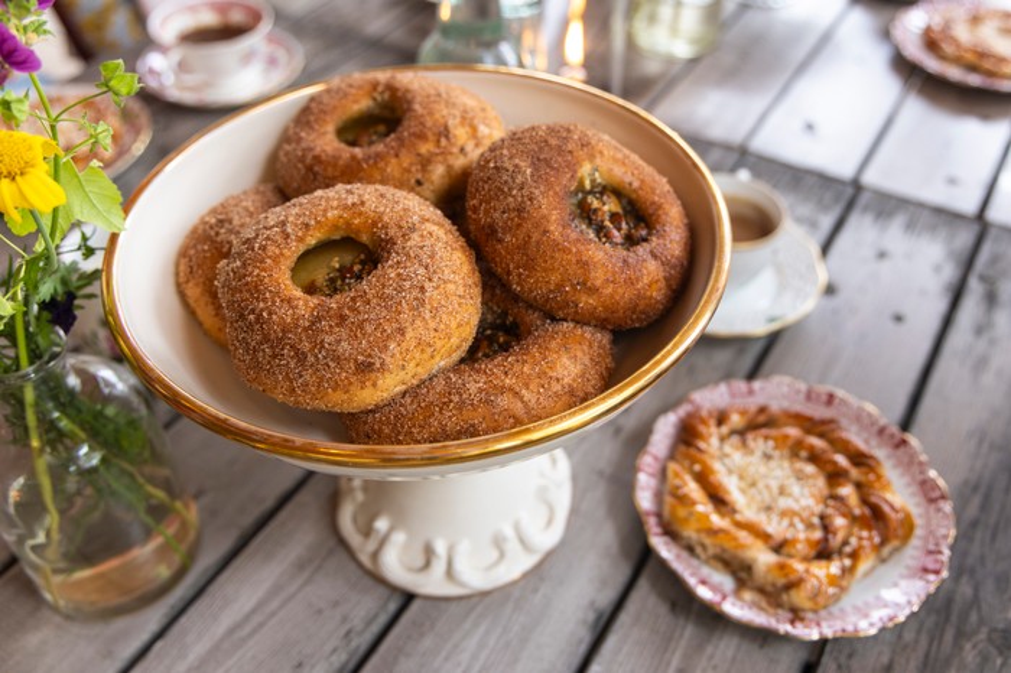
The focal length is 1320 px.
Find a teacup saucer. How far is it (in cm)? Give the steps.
Position in the image: (230, 96)
Endpoints: (146, 85), (304, 64)
Apparent size = √((304 − 146)² + (85 − 64)²) = 159 px
Actual size ≈ 12.1 cm
Depth = focal length × actual size ÷ apparent size = 1320 × 12.1 ÷ 159 = 100.5 cm
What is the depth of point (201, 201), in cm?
67.1
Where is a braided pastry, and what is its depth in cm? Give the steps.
Position in the image: (782, 503)
Endpoints: (672, 457), (894, 549)
Apparent size = √((894 − 672)² + (549 − 457)²) = 240 px
Actual size ≈ 12.2 cm
Depth = focal length × actual size ÷ apparent size = 1320 × 12.2 ÷ 240 = 67.1 cm
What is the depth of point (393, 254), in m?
0.58
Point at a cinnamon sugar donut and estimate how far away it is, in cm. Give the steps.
Position in the image: (497, 377)
Endpoints: (350, 438), (610, 334)
Apparent size = √((610 − 350)² + (438 − 334)²) = 280 px
Actual size ≈ 12.4 cm
Depth = focal length × actual size ÷ apparent size = 1320 × 12.4 ÷ 280 = 58.5 cm
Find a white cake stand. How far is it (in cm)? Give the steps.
Position in the image: (406, 487)
Endpoints: (107, 309), (662, 374)
Apparent size = √((662 − 107)² + (374 − 309)²) = 559 px
Actual size ≈ 27.8 cm
Depth = focal length × actual size ÷ apparent size = 1320 × 27.8 ÷ 559 = 65.6 cm
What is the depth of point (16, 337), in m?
0.59
